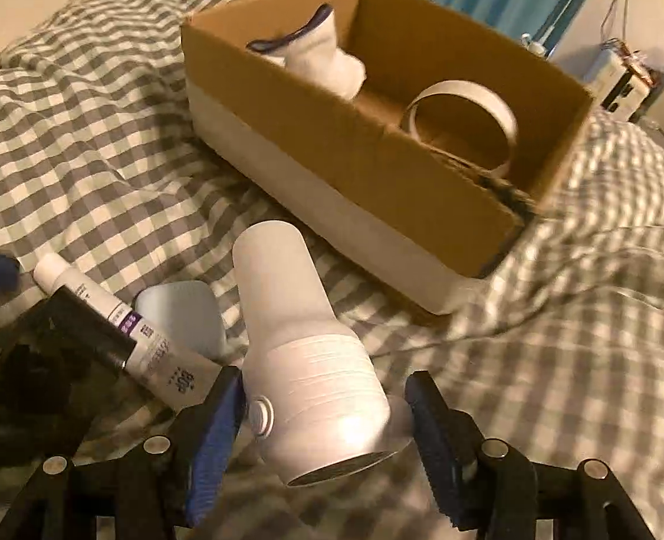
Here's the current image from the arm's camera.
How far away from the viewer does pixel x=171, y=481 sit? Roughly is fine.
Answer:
3 inches.
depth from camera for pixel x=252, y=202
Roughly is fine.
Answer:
9 inches.
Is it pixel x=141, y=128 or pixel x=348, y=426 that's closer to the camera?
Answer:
Pixel x=348, y=426.
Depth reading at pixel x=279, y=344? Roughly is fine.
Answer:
4 inches.
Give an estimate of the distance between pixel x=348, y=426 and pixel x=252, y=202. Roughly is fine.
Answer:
7 inches.
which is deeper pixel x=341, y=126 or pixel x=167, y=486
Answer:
Pixel x=341, y=126.
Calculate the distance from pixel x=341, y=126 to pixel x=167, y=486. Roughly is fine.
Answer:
6 inches.
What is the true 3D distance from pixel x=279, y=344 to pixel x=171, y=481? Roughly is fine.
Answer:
2 inches.
